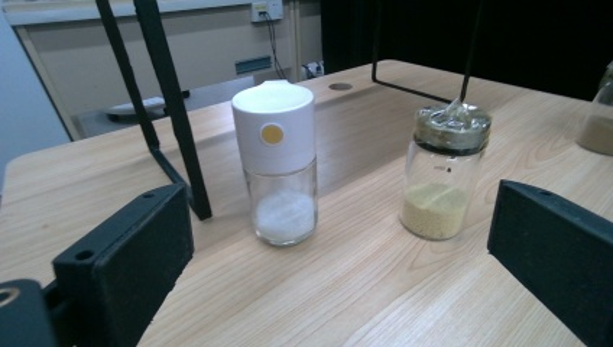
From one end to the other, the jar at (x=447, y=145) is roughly 12.7 centimetres.
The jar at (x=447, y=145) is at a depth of 24.3 centimetres.
